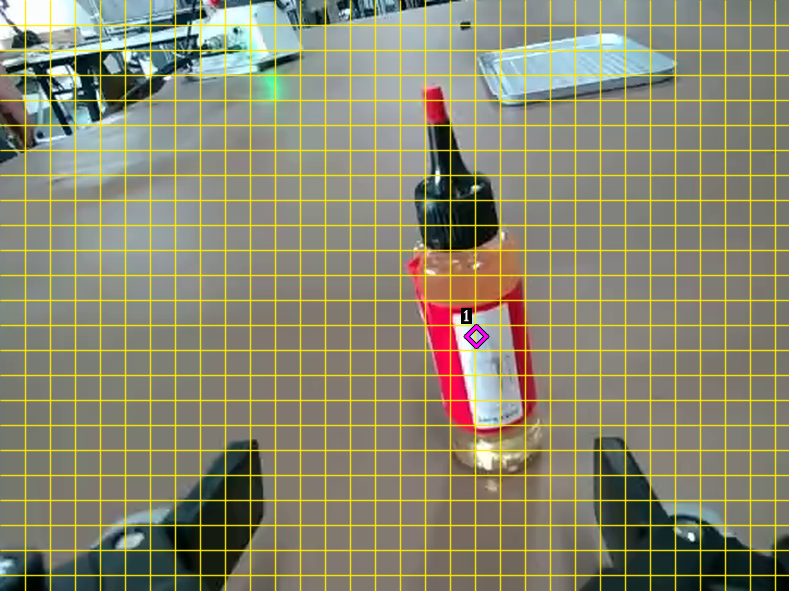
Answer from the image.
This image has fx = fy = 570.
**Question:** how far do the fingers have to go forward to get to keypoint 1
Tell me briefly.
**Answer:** I'd say 1.2 cm.

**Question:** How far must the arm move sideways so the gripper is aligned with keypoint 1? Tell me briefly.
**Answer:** Probably 1.2 cm right.

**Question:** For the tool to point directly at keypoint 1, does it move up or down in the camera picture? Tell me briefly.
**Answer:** That's a move up.

